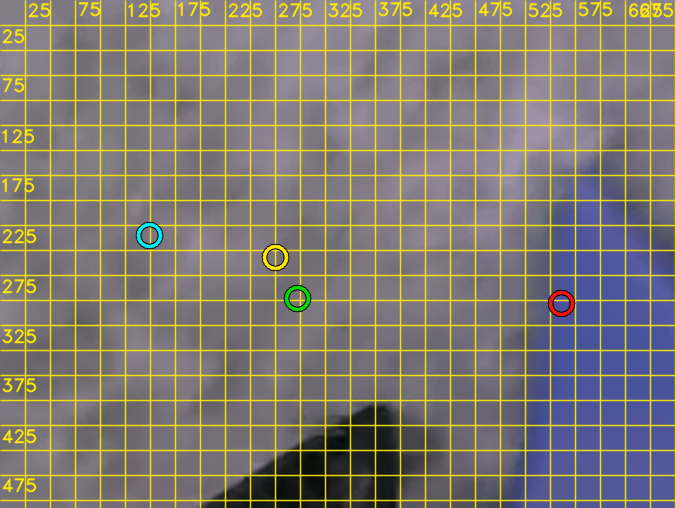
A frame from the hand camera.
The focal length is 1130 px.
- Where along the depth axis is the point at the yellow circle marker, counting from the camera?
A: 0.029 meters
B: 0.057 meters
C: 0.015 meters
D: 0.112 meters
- D
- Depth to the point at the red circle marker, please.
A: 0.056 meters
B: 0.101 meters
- B
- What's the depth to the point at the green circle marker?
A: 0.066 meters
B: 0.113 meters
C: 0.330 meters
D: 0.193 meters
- B
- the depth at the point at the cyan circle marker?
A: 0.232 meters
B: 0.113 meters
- B
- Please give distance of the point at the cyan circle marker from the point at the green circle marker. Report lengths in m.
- 0.015 meters
